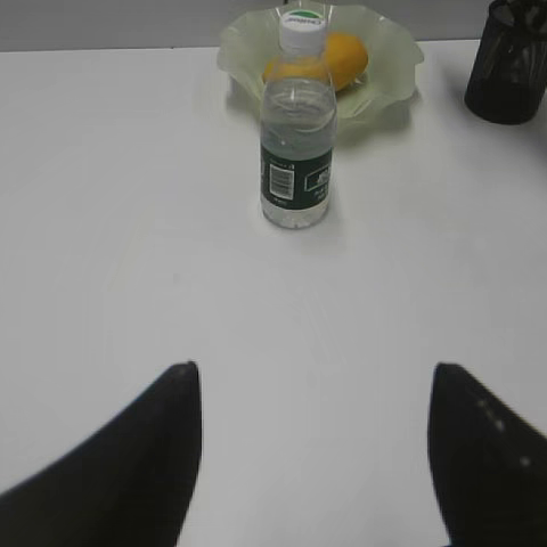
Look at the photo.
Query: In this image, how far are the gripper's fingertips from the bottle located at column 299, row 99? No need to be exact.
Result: Estimated at 30 cm.
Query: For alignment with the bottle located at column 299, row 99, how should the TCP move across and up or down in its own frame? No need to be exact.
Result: It's 1 cm to the left and 4 cm up.
